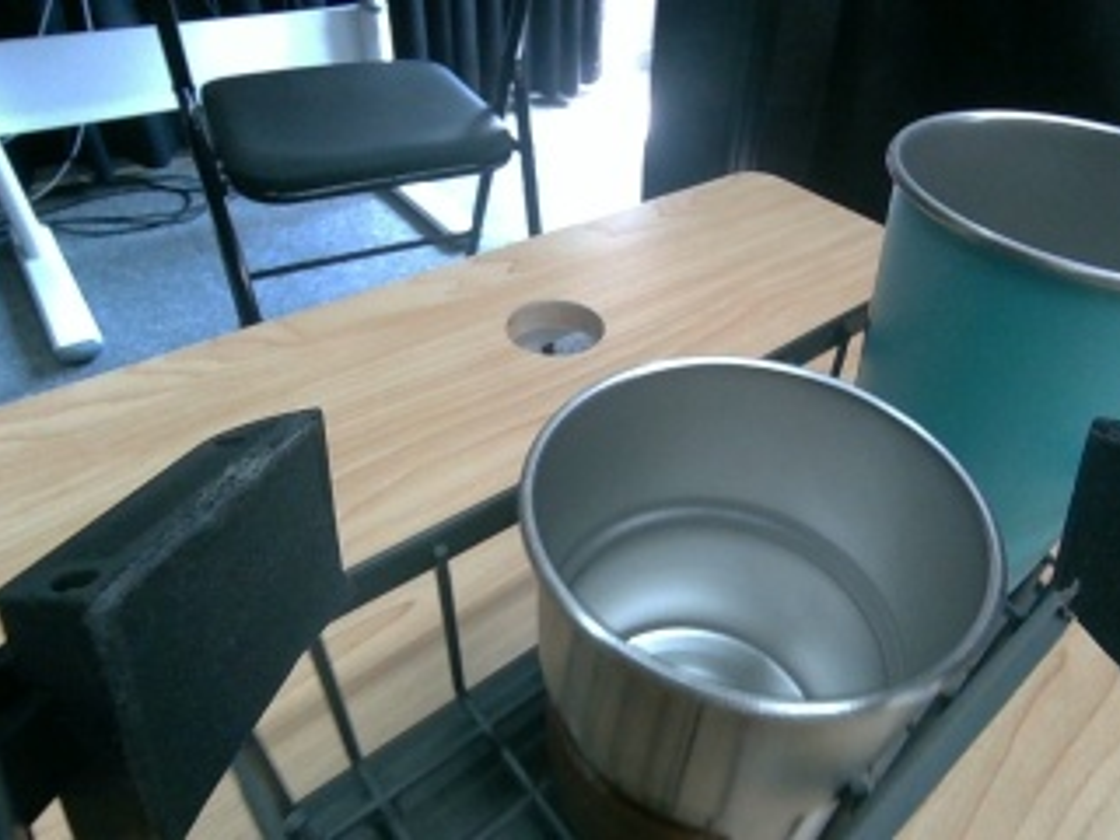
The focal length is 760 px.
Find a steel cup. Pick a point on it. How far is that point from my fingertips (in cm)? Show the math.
Where the fingertips would meet: pixel (691, 471), depth ≈ 11.4 cm
Steel cup: pixel (761, 593), depth ≈ 18.1 cm
Forward = object depth − fingertip depth = 18.1 − 11.4 = 6.7 cm
Right of the fingertips ≈ 2.2 cm
Down from the fingertips ≈ 3.4 cm
Straight-line distance = √(forward² + right² + down²) = √(6.7² + 2.2² + 3.4²) = 7.8 cm
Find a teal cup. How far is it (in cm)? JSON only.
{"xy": [1072, 299], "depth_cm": 13.8}
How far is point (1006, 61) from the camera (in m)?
1.204
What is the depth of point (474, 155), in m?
1.027
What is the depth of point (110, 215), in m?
1.644
